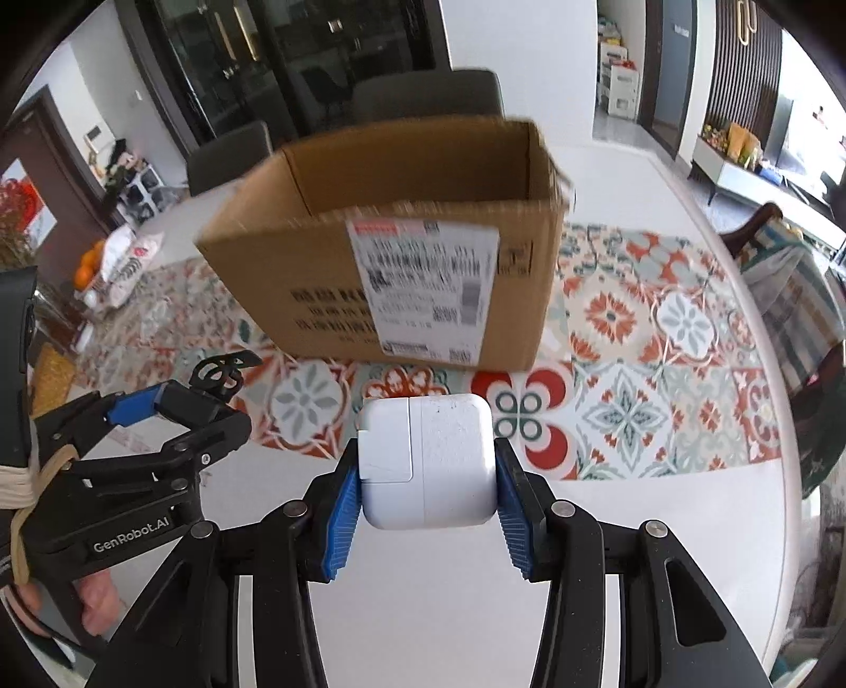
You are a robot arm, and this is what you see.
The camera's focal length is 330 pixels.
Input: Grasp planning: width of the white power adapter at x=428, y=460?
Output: Around 4.3 centimeters.
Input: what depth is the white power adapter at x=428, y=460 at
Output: Around 9.8 centimeters.
